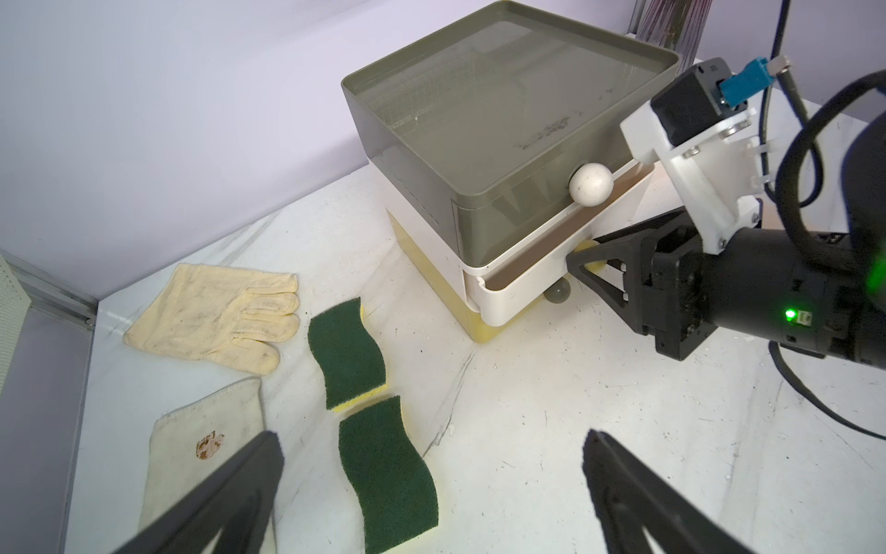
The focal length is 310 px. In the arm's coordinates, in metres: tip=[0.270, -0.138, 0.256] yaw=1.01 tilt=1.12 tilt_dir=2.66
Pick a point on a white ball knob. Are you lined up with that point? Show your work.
White ball knob: at (592, 179)
Spot straight below the gripper: (477, 497)
Gap right in the image ≈ 0.102 m
Gap up in the image ≈ 0.160 m
Image right, in the arm's axes = (cos(yaw), sin(yaw)) = (cos(1.01), sin(1.01)) = (0.532, 0.847)
Image up, in the arm's axes = (-sin(yaw), cos(yaw)) = (-0.847, 0.532)
Move = gap right * image right + gap up * image up = 0.102 * (0.532, 0.847) + 0.160 * (-0.847, 0.532) = (-0.081, 0.172) m
New position = tip + move = (0.270, -0.138) + (-0.081, 0.172) = (0.189, 0.034) m
Length of the move = sqrt((-0.081)^2 + 0.172^2) = 0.190 m
Lined up (within 0.02 m)? 0.190 >= 0.02, so no
